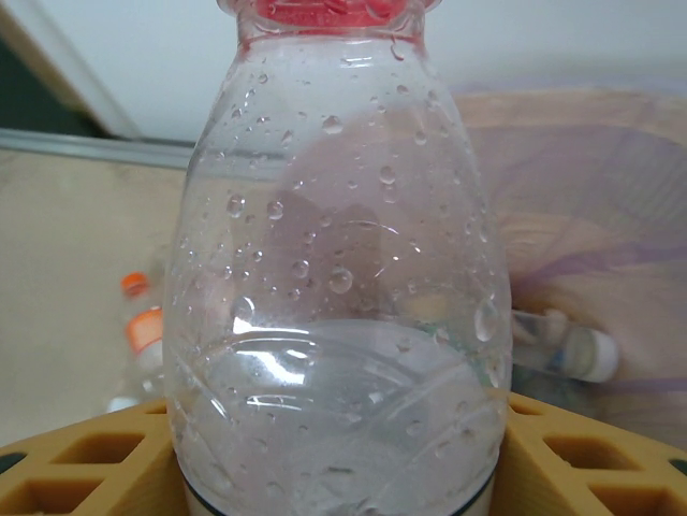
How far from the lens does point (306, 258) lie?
74mm

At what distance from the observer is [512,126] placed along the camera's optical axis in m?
0.245

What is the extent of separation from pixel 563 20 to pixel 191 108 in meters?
0.538

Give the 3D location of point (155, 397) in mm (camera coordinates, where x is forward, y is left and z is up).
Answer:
(487, 216, -164)

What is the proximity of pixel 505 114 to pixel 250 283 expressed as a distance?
0.711 ft

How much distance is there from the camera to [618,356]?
0.308 meters

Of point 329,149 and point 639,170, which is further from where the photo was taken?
point 639,170

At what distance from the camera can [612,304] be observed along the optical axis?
0.307 meters

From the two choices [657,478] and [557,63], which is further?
[557,63]

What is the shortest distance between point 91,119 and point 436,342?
0.896m

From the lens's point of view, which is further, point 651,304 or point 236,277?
point 651,304

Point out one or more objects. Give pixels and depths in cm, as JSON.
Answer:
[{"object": "wet bottle", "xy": [338, 270], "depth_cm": 7.3}]

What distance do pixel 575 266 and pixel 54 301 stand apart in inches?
24.68

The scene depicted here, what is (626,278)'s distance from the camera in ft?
0.944

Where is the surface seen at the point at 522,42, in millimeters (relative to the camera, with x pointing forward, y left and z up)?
(442, -191, 224)

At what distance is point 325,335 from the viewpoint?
0.221 ft

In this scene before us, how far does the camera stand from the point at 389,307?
70mm

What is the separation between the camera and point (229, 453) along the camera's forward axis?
0.198 feet
